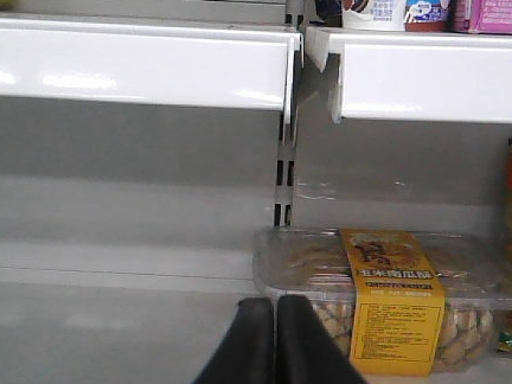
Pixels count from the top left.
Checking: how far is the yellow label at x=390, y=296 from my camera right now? From where the picture was taken, the yellow label at x=390, y=296 is about 47.8 cm away.
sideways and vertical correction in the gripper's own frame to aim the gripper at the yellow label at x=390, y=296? Aligning the claw with the yellow label at x=390, y=296 in the gripper frame takes 9.8 cm right and 17.9 cm down.
